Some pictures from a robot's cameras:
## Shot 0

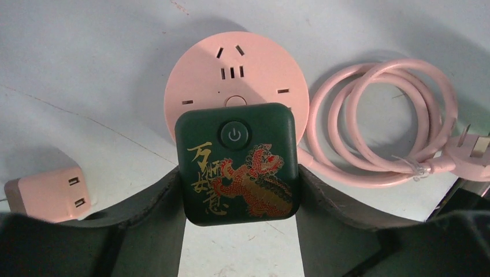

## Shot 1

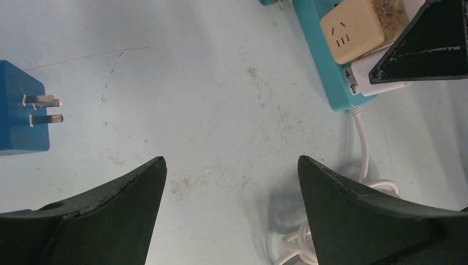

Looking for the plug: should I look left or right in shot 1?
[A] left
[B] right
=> [A]
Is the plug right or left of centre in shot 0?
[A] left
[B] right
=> [B]
